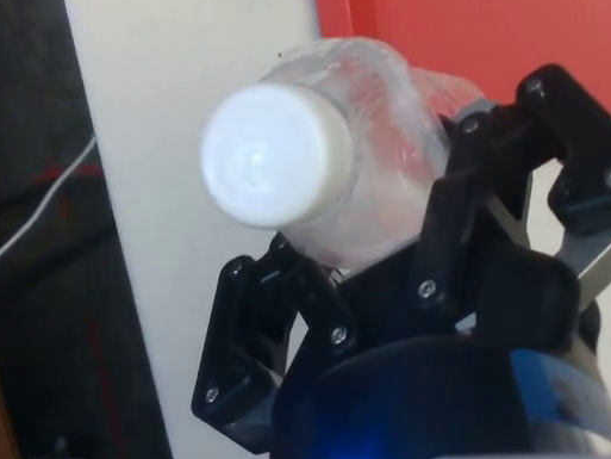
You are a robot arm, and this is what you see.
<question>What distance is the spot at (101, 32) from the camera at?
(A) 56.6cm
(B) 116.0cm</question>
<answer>(A) 56.6cm</answer>
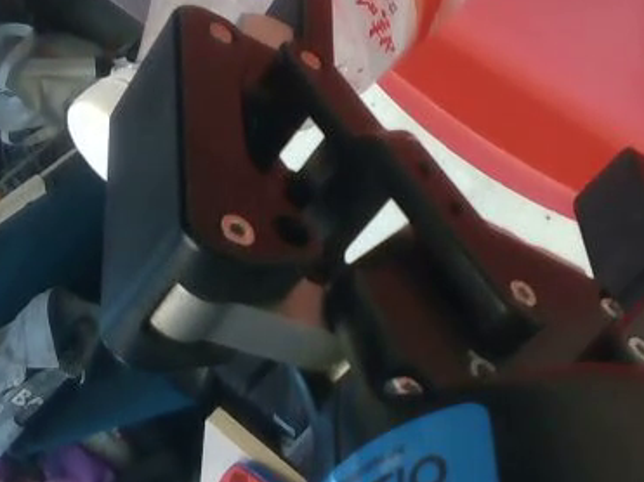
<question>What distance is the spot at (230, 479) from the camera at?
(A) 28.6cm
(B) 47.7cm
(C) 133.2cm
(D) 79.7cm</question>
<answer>(C) 133.2cm</answer>
